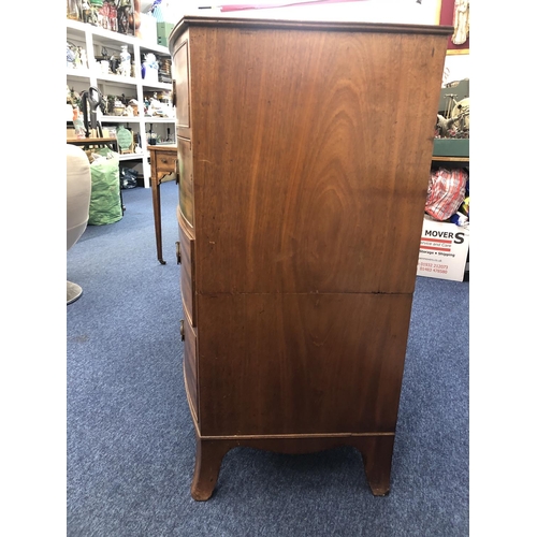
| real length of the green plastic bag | 0.57 m |
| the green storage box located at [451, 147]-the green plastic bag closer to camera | the green storage box |
